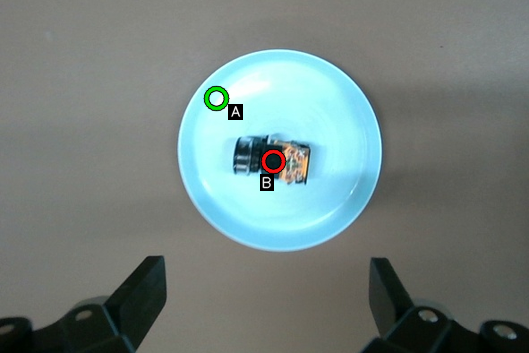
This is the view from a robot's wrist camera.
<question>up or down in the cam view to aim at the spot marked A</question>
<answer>up</answer>
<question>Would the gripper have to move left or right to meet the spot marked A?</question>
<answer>left</answer>
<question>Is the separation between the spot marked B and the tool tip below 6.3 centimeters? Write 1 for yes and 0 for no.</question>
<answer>0</answer>
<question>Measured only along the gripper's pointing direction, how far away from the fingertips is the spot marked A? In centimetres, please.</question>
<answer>16.2</answer>
